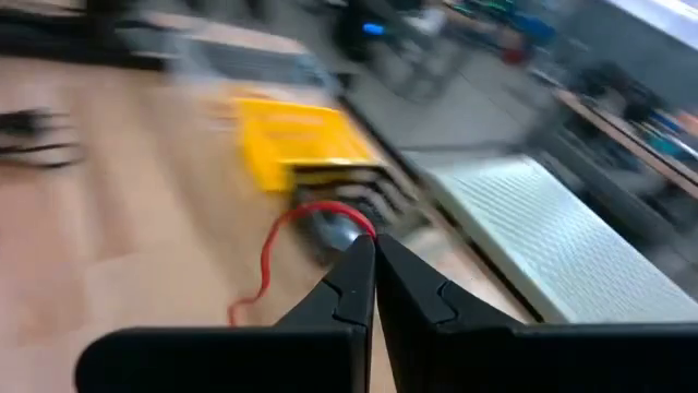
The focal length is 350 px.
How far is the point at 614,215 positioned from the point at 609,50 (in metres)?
1.97

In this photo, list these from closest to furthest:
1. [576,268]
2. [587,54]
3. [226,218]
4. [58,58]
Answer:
[576,268] < [226,218] < [58,58] < [587,54]

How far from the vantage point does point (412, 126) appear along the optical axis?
2.94 m

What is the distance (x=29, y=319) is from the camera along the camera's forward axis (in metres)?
0.23

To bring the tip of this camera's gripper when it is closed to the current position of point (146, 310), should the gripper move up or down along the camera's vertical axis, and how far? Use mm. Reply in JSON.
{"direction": "down", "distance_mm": 70}

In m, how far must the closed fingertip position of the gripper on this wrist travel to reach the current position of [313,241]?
0.26

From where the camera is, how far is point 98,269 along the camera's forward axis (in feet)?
0.88

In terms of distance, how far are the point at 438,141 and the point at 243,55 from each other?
2.56 m

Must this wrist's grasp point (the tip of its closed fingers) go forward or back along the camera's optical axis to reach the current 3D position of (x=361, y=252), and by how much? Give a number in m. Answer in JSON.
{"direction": "back", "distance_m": 0.019}

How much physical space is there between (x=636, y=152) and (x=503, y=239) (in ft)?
7.98

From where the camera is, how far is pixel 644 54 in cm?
314.8

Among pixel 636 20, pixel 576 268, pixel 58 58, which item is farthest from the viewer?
pixel 636 20

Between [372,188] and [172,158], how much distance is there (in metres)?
0.24

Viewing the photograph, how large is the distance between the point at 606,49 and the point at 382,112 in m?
2.44

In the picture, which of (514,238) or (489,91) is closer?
(514,238)

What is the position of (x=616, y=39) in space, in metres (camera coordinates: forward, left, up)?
(3.357, -2.589, 1.464)

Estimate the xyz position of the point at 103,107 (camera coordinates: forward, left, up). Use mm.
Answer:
(390, 270, 95)

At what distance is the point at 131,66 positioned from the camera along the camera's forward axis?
45.9 cm

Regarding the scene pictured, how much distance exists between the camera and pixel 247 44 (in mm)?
620

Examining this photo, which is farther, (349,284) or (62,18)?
(62,18)

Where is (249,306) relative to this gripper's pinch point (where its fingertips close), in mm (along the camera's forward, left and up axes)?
(196, 95, -79)

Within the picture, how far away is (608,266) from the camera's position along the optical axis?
33.7 centimetres

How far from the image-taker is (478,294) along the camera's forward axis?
1.509 feet

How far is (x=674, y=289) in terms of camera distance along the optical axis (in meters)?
0.38

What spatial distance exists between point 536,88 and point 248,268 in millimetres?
4561

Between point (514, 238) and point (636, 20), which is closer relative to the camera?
point (514, 238)

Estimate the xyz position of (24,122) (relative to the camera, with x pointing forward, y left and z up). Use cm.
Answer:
(31.1, 28.6, 6.2)
